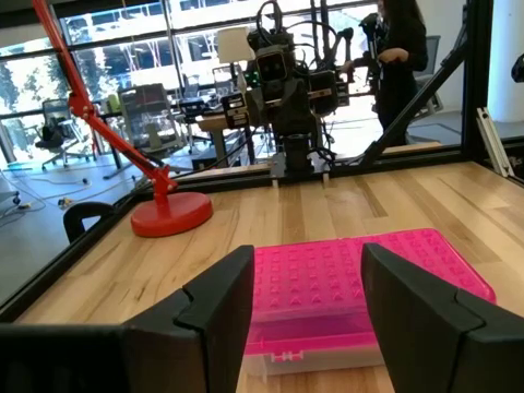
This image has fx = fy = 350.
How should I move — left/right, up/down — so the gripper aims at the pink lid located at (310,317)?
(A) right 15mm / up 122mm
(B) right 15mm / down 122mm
(B) right 15mm / down 122mm

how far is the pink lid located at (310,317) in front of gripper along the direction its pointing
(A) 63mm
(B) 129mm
(B) 129mm

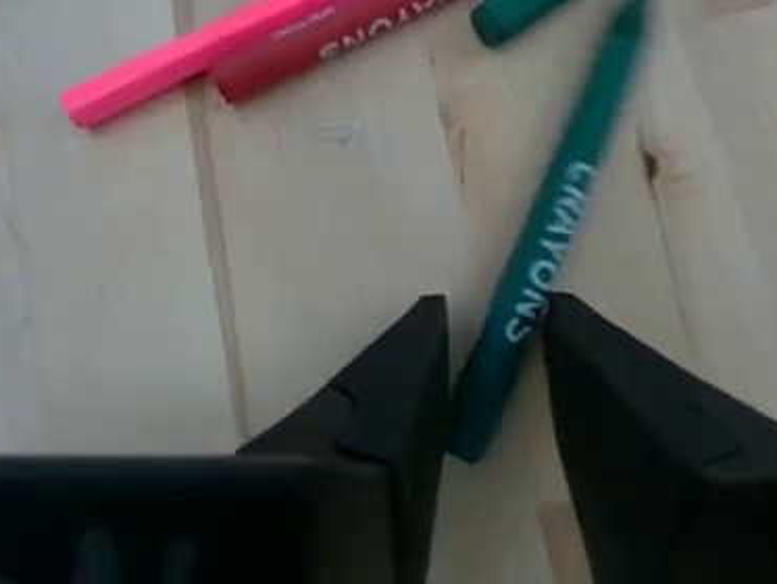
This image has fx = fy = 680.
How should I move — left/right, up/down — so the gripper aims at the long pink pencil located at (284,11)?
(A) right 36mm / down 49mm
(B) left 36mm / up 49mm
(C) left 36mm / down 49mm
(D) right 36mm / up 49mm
(B) left 36mm / up 49mm

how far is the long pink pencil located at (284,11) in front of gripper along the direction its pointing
19mm

